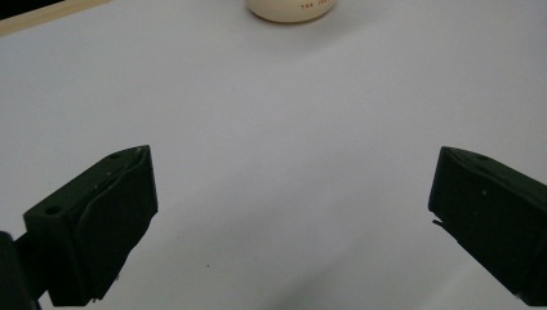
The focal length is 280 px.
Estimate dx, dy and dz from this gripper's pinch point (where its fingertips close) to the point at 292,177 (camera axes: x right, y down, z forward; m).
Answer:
(0.002, 0.013, 0.072)

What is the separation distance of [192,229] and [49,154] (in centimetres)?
13.0

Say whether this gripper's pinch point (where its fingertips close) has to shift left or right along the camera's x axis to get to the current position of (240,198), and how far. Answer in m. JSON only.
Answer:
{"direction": "left", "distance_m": 0.031}

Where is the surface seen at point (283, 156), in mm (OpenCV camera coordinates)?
(6, 1, 193)

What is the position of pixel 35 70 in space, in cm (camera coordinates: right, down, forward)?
(-22.7, -8.1, 26.4)

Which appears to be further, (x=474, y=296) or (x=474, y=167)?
(x=474, y=296)

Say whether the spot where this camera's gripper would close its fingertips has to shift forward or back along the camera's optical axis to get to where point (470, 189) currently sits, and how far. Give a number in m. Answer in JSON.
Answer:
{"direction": "back", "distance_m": 0.036}

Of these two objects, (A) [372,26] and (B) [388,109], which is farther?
(A) [372,26]

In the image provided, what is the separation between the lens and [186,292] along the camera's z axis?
0.15 metres

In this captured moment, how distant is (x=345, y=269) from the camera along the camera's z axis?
15.0 cm

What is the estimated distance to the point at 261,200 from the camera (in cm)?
17.5

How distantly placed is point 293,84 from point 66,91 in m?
0.20

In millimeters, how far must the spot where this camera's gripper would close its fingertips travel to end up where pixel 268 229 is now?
68

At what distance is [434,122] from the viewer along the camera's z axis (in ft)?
0.67

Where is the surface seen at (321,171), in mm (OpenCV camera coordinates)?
(32, 10, 185)

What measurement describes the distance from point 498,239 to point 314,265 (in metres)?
0.10

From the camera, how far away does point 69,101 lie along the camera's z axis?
0.24 meters

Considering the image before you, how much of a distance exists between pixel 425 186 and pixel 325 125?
0.08m

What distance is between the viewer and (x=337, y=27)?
0.916ft

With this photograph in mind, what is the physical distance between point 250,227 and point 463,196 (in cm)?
11.4

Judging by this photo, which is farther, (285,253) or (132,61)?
(132,61)

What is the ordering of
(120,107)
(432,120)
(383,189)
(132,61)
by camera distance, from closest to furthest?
1. (383,189)
2. (432,120)
3. (120,107)
4. (132,61)

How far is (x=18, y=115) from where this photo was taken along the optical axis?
0.23 meters

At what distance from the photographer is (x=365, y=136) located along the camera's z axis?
20.0 cm

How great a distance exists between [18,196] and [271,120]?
17.8 cm

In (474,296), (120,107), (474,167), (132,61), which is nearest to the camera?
(474,167)

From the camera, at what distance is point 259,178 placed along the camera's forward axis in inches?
7.23
